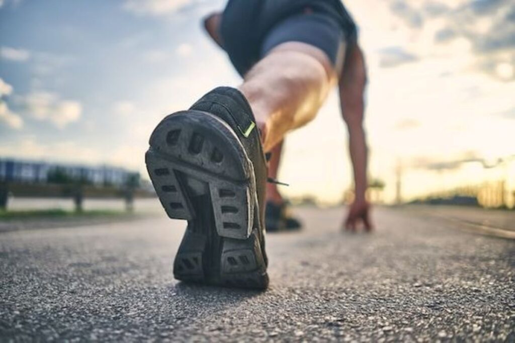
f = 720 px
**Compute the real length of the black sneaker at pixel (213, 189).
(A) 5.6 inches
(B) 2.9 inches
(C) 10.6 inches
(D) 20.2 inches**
(C) 10.6 inches

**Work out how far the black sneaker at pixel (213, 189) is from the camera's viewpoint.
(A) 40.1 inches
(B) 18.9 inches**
(A) 40.1 inches

